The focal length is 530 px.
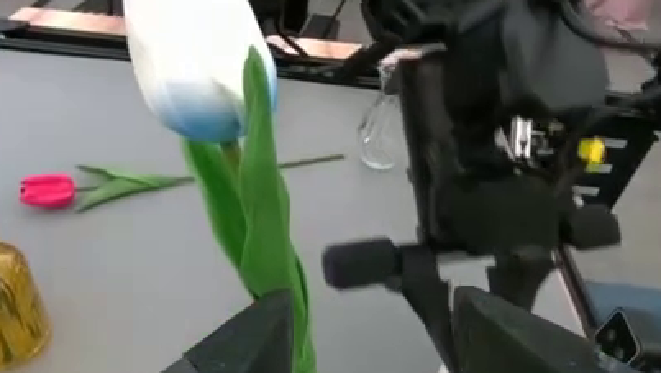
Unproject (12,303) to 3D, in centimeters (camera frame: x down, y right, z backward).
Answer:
(7.8, -21.4, -34.6)

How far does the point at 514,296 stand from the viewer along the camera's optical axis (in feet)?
1.10

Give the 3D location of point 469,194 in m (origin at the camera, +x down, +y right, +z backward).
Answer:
(0.005, 0.077, -0.295)

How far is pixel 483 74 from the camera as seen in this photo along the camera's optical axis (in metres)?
0.28

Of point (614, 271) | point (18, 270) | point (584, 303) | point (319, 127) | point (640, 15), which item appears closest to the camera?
point (18, 270)

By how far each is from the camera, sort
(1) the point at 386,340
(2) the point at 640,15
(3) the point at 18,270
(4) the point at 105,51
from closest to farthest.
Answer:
(3) the point at 18,270 → (1) the point at 386,340 → (4) the point at 105,51 → (2) the point at 640,15

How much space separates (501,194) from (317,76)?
20.58 inches

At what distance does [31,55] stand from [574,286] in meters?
0.75

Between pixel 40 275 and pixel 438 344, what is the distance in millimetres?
332

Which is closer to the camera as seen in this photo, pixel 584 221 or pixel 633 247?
pixel 584 221

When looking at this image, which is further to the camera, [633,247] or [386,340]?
[633,247]

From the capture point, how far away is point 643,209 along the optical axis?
2101mm

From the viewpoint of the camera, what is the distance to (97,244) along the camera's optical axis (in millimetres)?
475

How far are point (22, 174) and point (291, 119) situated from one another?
0.31 metres

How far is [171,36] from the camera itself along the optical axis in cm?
14.2

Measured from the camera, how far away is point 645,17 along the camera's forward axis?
3898mm

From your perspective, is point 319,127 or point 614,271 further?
point 614,271

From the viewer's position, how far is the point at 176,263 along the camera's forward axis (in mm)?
467

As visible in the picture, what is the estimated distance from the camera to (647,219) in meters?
2.05

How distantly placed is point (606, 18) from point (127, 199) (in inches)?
162.63

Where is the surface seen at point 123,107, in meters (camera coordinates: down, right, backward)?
(-0.097, -0.257, -0.662)

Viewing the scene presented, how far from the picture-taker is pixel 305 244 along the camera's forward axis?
0.51 meters

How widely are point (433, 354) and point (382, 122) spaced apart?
29.8 cm
